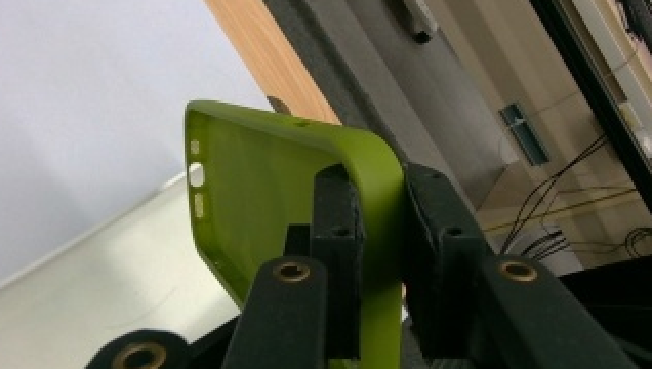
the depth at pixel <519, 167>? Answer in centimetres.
192 centimetres
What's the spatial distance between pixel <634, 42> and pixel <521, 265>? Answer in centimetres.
137 centimetres
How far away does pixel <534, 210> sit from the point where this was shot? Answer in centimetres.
146 centimetres
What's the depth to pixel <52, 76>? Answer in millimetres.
328 millimetres
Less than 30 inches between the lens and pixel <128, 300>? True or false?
true
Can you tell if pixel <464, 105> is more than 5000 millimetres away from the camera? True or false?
false
